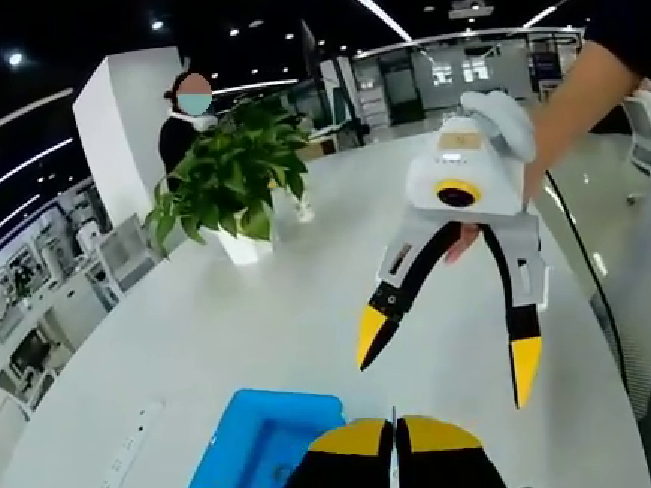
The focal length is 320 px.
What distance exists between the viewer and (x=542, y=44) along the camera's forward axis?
386.9 centimetres

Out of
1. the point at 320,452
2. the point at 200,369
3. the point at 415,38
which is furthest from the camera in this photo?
the point at 415,38

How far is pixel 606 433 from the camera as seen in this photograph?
0.464 ft

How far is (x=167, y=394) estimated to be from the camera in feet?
1.310

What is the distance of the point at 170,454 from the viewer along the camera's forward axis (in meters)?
0.294

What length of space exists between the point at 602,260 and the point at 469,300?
5.337ft

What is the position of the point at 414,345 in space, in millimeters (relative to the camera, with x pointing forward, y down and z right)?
(330, 114, 98)

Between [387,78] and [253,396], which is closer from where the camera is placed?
[253,396]

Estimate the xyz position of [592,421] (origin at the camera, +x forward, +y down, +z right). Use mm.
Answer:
(159, 147, 215)

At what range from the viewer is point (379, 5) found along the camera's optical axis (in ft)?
12.421

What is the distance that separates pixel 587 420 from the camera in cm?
16.2

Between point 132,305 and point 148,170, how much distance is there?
2.420 meters

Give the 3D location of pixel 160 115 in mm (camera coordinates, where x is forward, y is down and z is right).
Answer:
(2829, -1367, -1809)

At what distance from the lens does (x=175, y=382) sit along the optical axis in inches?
16.53

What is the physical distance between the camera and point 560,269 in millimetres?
338

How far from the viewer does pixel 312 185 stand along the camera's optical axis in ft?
3.955

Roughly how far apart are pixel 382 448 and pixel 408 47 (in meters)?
6.352

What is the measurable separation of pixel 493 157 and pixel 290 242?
24.35 inches

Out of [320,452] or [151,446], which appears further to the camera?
[151,446]

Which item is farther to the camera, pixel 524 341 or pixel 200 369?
pixel 200 369

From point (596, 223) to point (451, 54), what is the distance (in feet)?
15.485

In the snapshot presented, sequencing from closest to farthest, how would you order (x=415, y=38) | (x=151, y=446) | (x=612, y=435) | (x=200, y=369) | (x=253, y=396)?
(x=612, y=435), (x=253, y=396), (x=151, y=446), (x=200, y=369), (x=415, y=38)

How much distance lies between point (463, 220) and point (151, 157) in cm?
327.6
